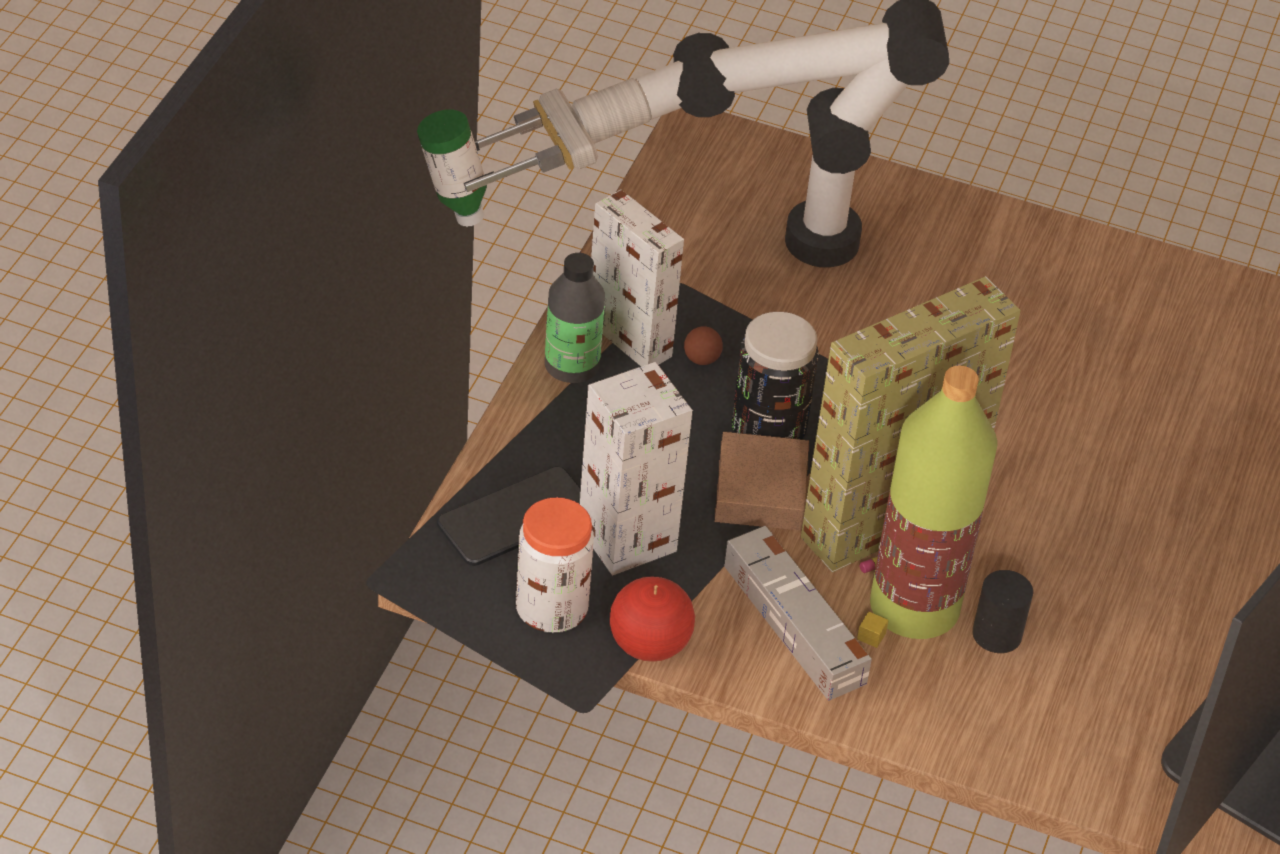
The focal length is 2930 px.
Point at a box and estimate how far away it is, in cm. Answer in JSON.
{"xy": [637, 277], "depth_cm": 295.5}
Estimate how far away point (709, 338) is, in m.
3.01
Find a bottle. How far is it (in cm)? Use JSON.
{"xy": [574, 321], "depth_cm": 294.3}
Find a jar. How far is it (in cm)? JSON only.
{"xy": [775, 377], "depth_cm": 287.4}
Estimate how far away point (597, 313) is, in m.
2.95
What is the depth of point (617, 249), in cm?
295.9
